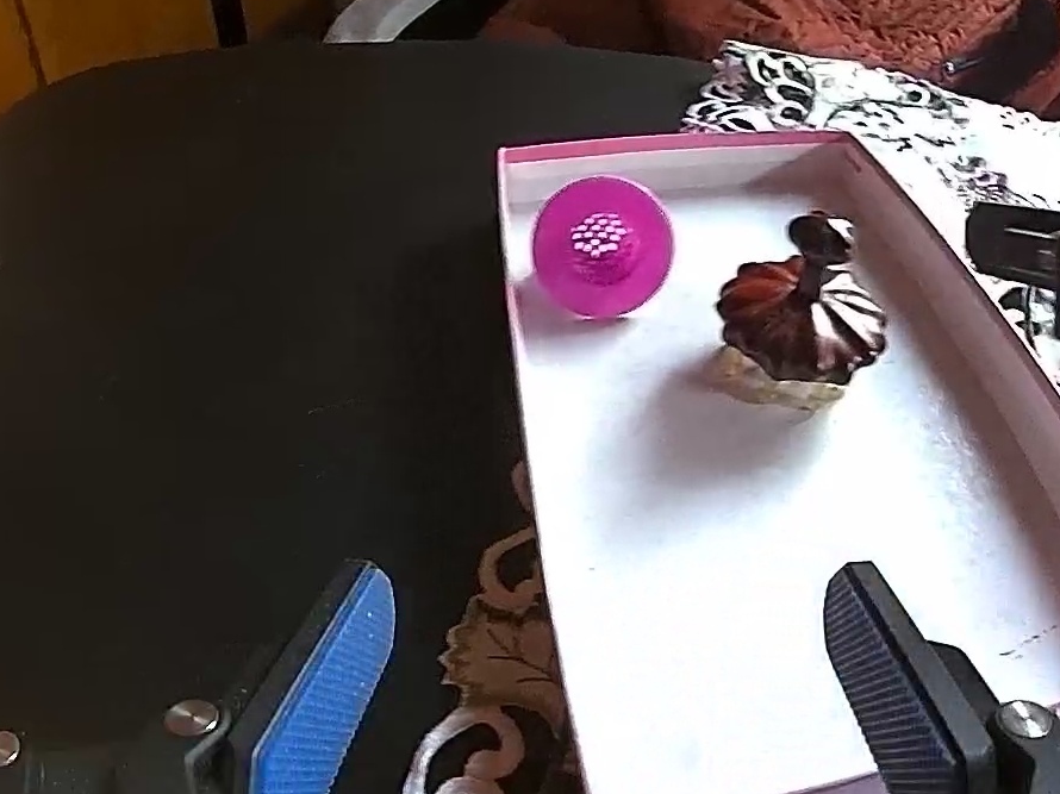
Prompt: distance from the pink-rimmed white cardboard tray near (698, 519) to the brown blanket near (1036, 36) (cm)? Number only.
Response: 71.0

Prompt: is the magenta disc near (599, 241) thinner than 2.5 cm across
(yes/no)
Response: no

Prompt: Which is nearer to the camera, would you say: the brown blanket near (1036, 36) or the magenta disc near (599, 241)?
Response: magenta disc

